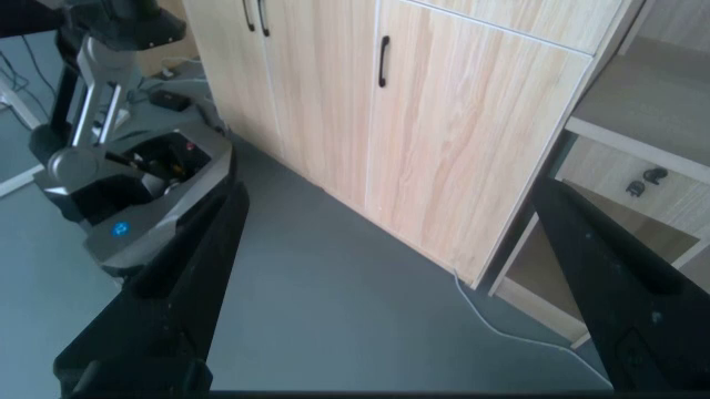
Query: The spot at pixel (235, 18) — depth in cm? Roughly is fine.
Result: 96 centimeters
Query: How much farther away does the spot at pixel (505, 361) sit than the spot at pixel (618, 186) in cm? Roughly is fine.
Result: 31 centimeters
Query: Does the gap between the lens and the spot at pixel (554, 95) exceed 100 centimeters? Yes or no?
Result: no
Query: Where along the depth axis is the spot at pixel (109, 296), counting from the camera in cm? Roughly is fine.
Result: 100 centimeters
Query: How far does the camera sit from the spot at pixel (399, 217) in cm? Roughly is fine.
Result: 103 centimeters
